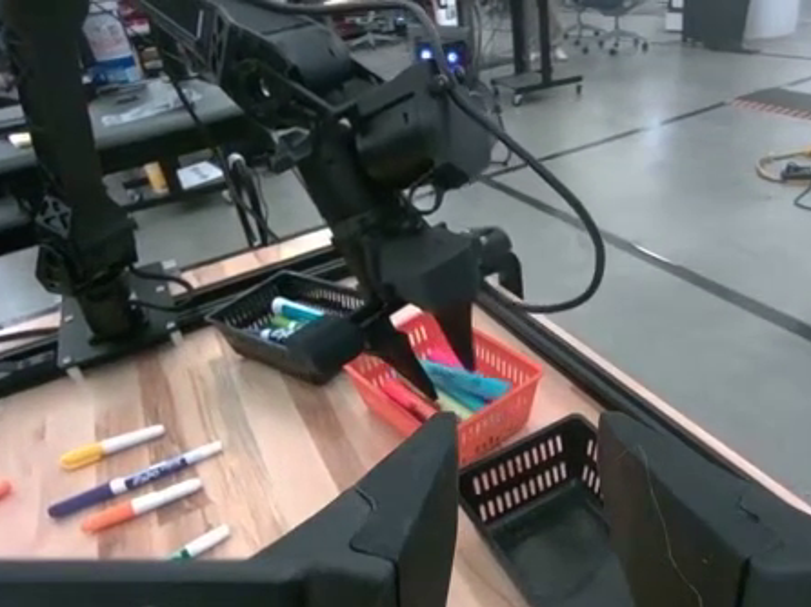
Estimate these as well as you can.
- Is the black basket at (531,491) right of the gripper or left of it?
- Right.
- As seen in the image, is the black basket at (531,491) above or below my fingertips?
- Below.
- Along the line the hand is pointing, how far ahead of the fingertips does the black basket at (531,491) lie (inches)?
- 10.3 inches.
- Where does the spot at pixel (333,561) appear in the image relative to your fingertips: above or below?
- Below.
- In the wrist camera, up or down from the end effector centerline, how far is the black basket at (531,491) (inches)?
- Down 8.0 inches.
